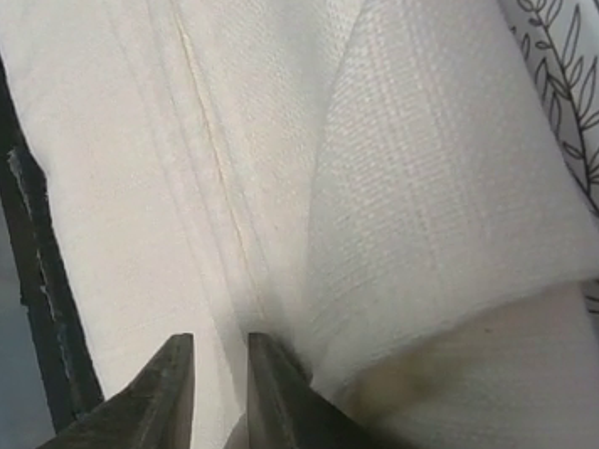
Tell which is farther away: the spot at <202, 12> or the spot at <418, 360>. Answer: The spot at <202, 12>.
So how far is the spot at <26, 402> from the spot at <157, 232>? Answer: Around 28cm.
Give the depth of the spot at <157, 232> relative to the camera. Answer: Around 17cm.
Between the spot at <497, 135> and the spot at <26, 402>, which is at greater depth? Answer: The spot at <26, 402>.
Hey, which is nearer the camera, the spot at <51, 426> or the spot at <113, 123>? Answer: The spot at <113, 123>.
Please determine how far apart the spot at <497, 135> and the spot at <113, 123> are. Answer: Around 12cm.
